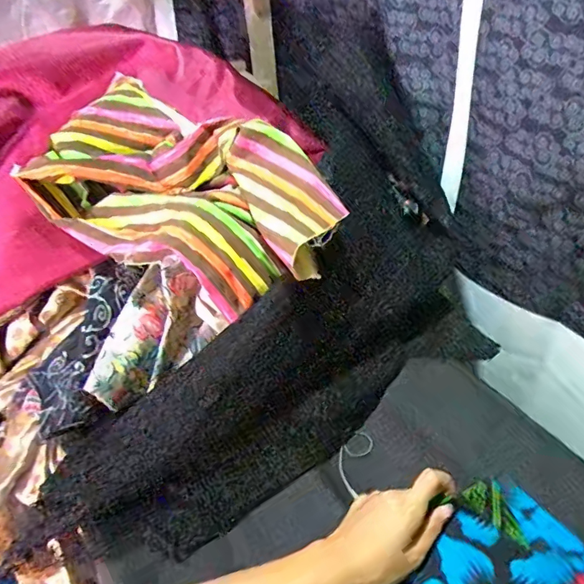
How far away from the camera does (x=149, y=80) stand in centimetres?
70.1

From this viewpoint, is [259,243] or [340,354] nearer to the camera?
[259,243]

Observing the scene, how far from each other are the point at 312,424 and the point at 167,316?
211 mm

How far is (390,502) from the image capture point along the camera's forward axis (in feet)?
1.384

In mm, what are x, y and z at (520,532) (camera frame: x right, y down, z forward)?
(194, 204, 402)

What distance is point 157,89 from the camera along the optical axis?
0.704 m

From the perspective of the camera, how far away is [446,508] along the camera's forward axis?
0.425 metres

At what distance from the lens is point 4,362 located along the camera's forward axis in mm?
595

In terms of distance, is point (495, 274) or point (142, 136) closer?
point (142, 136)

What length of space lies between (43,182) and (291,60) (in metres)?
0.671

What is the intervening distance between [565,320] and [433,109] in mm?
370

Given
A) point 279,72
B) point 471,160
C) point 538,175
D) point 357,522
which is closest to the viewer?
point 357,522

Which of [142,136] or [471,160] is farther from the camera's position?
[471,160]

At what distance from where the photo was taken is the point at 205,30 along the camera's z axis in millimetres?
1357

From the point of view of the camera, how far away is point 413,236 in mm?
674

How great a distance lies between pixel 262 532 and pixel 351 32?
0.788 metres

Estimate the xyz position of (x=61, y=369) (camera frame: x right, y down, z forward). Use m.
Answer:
(-0.273, 0.092, 0.567)

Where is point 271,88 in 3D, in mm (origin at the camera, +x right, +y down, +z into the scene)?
(-48, -488, 1125)

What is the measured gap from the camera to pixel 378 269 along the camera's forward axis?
1.937ft

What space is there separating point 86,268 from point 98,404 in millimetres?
163

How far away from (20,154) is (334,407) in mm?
571

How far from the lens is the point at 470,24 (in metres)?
0.623

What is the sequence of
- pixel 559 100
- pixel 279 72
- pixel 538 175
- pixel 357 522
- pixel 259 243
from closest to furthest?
pixel 357 522, pixel 259 243, pixel 559 100, pixel 538 175, pixel 279 72
